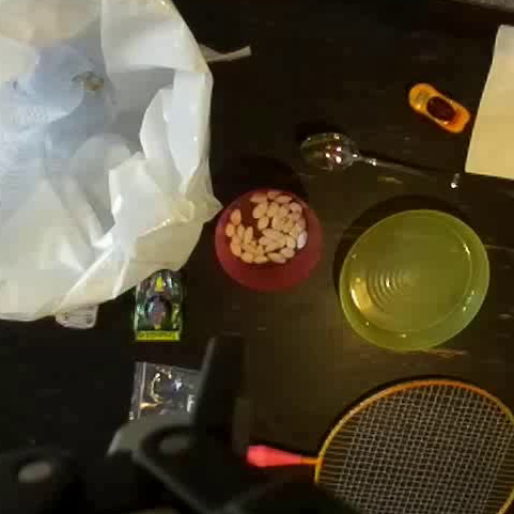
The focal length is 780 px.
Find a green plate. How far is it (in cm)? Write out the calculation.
Pixel: (416, 267)
Edge pixels: (340, 279), (487, 279)
Apparent size = 487 - 340 = 147 px
True size: about 18.0 cm
Depth = focal length * true size / apparent size = 780 * 18.0 / 147 = 95.5 cm
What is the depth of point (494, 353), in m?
1.009
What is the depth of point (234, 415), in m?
0.129
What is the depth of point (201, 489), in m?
0.105
